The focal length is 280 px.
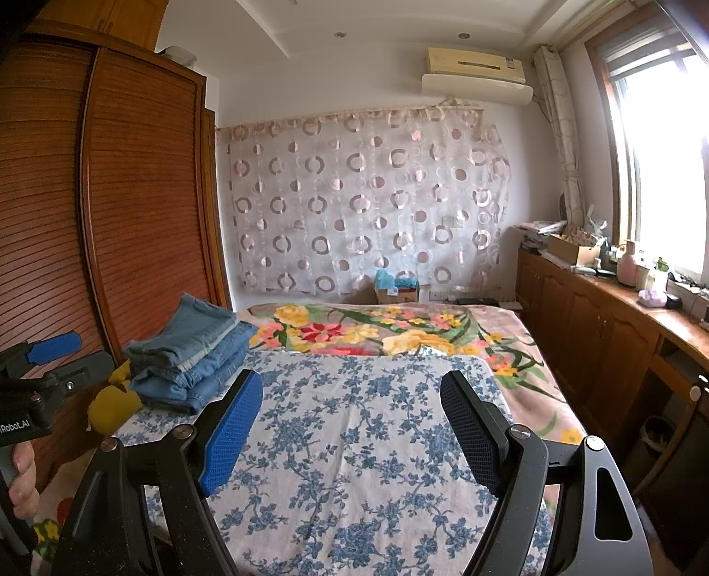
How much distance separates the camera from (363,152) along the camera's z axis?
2.000m

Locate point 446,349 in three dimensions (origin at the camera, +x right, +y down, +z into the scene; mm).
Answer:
(367, 241, 1115)

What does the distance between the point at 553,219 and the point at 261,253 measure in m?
2.354

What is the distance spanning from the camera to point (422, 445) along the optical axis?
0.340 meters

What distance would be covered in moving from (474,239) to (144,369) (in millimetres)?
2133

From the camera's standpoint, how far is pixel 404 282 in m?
2.150

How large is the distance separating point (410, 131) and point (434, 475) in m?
2.152

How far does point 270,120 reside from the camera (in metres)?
1.997

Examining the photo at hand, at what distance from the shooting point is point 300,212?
216.2 cm

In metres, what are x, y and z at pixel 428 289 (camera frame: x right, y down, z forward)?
(0.558, 0.005, 2.194)

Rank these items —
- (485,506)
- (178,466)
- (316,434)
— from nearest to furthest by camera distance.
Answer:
(178,466) < (485,506) < (316,434)

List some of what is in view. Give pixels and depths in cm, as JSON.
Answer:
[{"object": "slatted wooden wardrobe", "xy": [137, 227], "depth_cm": 85.7}, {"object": "bright flowered blanket", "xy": [377, 331], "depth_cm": 131.0}]

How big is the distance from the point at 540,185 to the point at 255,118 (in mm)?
2298

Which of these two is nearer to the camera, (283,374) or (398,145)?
(283,374)

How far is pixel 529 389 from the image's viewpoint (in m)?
0.778

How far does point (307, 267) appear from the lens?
89.34 inches

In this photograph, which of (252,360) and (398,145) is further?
(398,145)

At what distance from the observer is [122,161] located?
0.736 m
